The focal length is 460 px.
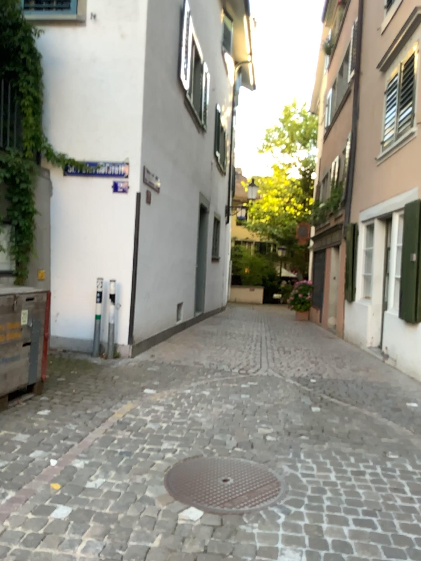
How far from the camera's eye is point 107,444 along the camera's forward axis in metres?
3.14

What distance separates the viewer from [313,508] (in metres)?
2.44

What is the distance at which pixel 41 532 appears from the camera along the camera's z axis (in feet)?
6.93

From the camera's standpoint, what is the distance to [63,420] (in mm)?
3553

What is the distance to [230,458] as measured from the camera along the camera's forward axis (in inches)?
120

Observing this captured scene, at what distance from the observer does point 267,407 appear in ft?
13.7

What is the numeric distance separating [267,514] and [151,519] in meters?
0.59

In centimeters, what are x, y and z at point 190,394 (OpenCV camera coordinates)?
(-18, 117, 449)

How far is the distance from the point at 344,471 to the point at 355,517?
0.56m

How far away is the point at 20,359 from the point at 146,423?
1213mm

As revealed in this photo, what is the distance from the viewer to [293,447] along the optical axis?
10.8 feet

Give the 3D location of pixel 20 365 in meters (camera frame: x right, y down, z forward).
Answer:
(-1.59, 0.77, 3.87)

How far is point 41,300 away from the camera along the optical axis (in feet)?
13.2

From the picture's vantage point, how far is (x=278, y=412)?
4066 mm

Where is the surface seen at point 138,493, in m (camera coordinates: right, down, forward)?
(-0.39, 1.19, 2.51)
